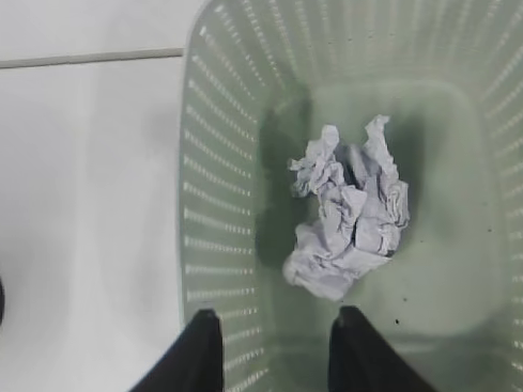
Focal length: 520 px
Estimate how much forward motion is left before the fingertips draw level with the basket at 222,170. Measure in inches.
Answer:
About 5.6 in.
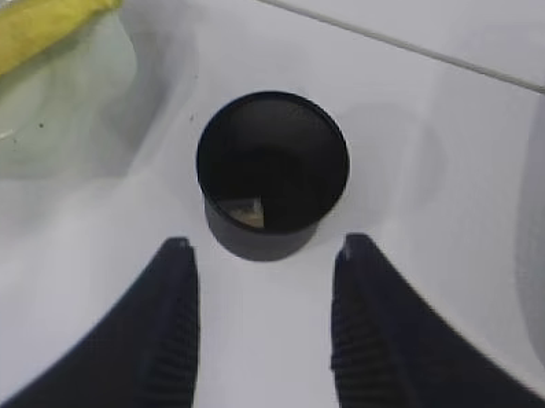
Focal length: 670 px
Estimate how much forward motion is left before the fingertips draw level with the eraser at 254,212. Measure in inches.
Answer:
About 10.7 in.
